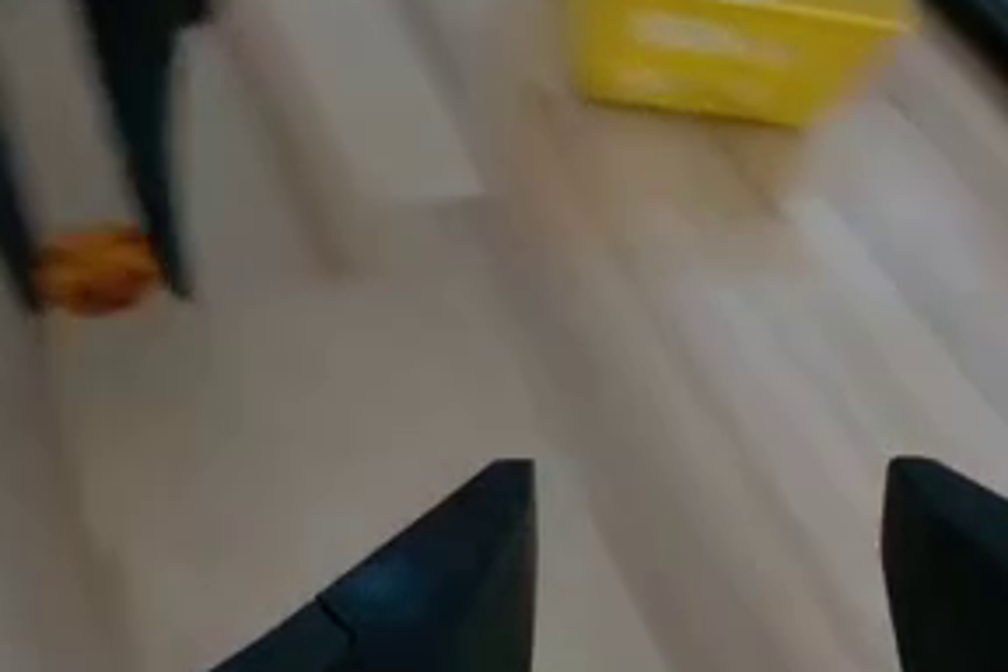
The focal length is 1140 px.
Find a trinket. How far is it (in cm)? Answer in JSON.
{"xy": [99, 274], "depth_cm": 22.9}
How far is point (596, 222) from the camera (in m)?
0.360
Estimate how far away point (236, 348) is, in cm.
29.0
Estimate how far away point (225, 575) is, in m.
0.249
